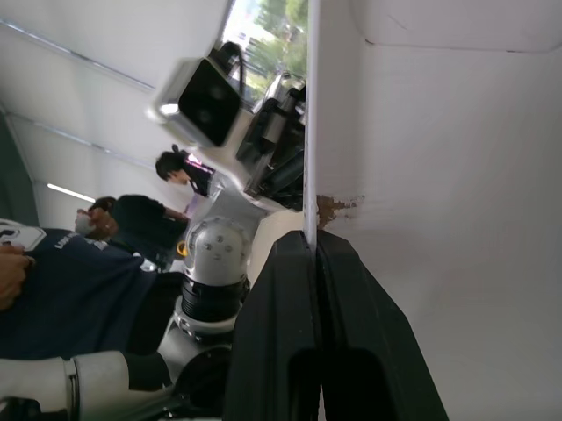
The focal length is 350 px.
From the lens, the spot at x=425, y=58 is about 0.127 m away.
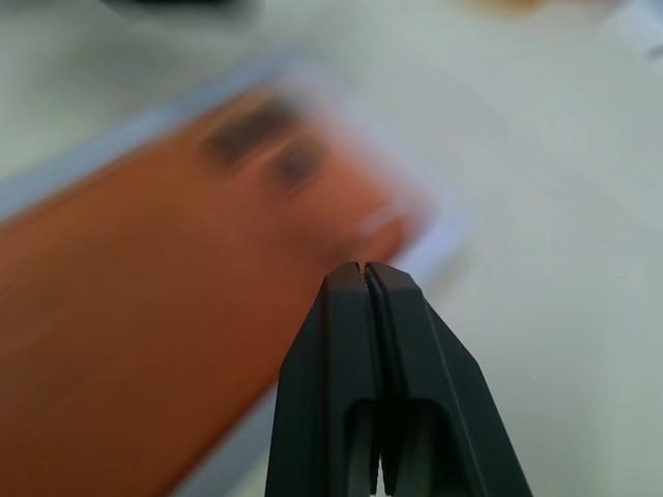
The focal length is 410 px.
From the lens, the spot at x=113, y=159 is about 0.156 m away.
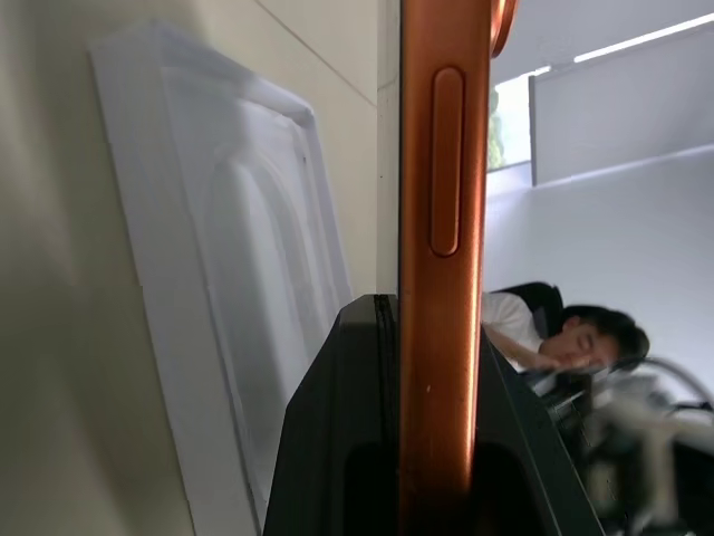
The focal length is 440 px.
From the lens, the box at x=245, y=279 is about 0.169 m away.
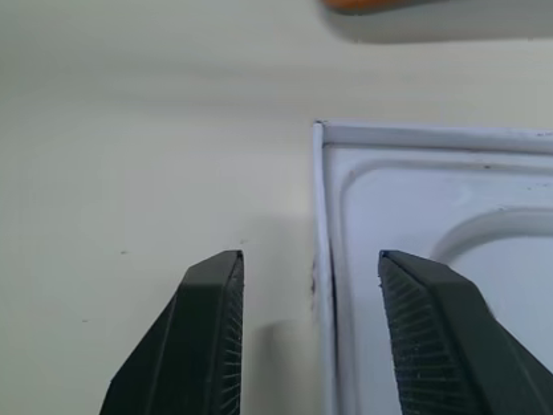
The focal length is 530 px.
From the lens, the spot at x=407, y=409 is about 0.080 m away.
